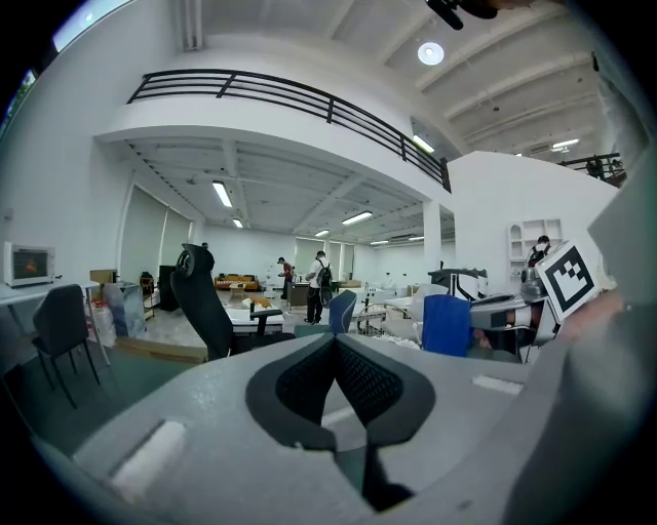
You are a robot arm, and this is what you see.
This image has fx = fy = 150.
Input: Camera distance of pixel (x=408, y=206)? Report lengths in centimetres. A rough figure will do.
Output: about 350 cm
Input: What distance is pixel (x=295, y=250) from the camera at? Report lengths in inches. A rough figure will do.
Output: about 218 in
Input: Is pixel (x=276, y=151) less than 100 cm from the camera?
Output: no
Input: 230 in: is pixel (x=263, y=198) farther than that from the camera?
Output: no
